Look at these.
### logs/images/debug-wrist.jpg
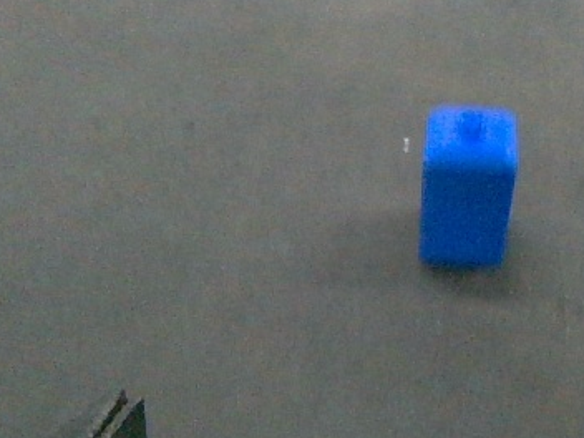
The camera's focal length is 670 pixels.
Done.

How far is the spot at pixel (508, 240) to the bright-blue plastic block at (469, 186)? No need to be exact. about 7 centimetres
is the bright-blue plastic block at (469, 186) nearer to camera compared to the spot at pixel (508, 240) yes
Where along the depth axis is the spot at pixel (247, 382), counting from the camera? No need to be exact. about 32 centimetres
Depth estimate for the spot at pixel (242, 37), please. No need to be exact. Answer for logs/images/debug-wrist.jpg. about 59 centimetres
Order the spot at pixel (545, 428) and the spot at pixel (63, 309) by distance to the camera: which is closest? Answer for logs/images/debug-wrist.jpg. the spot at pixel (545, 428)
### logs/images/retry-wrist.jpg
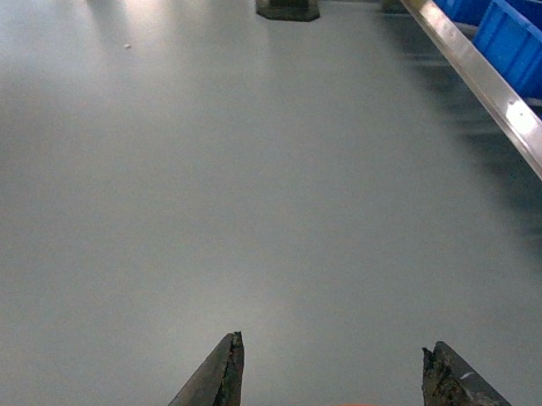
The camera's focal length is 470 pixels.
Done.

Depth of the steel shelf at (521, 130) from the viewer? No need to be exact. about 131 centimetres
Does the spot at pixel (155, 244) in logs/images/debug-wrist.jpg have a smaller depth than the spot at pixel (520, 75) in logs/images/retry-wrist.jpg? yes
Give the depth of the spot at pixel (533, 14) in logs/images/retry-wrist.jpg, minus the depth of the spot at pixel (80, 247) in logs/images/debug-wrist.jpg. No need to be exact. 120 centimetres
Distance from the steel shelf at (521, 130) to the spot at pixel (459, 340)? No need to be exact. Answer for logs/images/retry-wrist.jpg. about 63 centimetres
